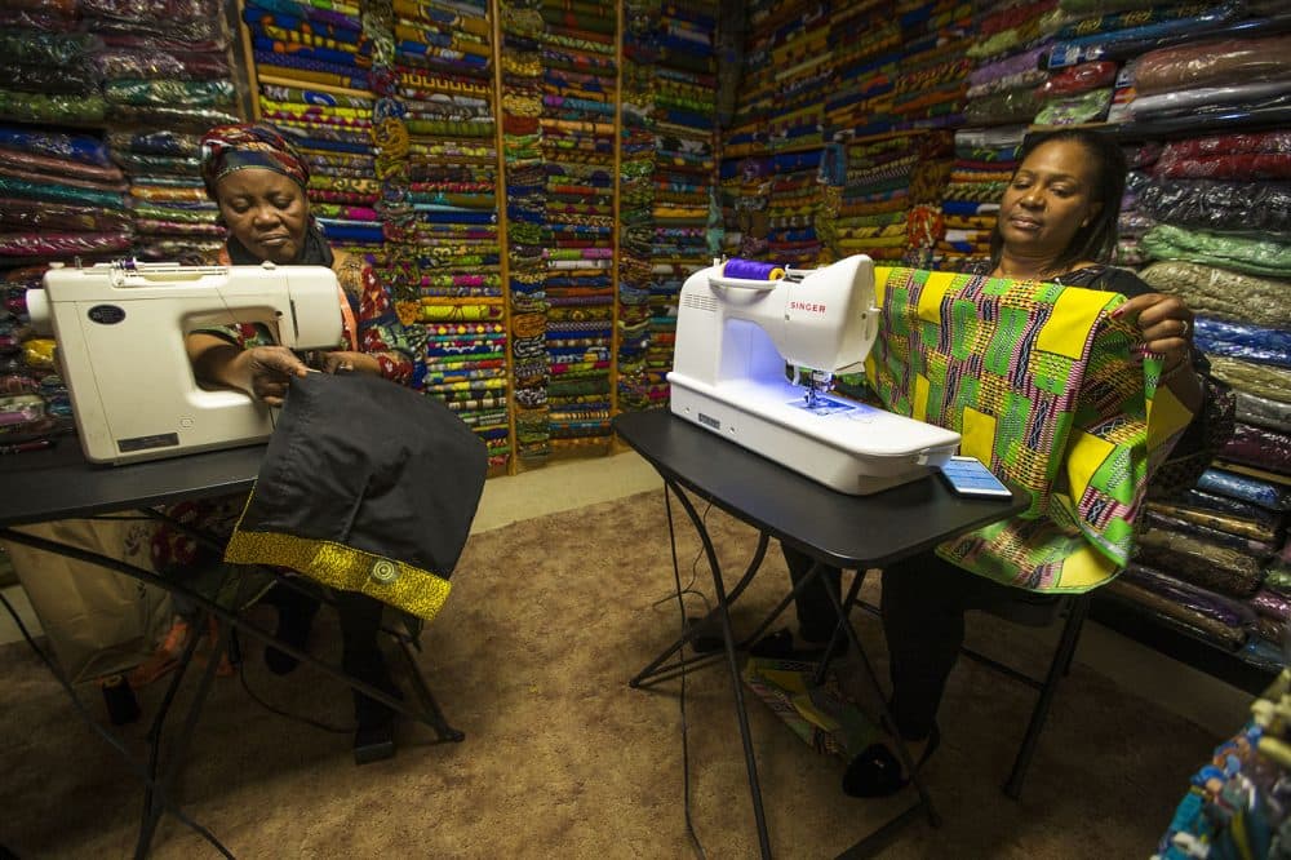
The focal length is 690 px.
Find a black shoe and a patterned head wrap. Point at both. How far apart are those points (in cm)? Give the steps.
Black shoe: pixel (883, 770), depth ≈ 131.7 cm
Patterned head wrap: pixel (249, 154), depth ≈ 127.4 cm
Offset in the image plane ≈ 166.5 cm
Depth offset = 131.7 - 127.4 = 4.3 cm
Straight-line distance = √(offset in the image plane² + depth offset²) = √(166.5² + 4.3²) = 166.6 cm
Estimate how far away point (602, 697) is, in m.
1.544
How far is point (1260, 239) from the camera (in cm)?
144.4
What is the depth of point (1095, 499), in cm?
105.6
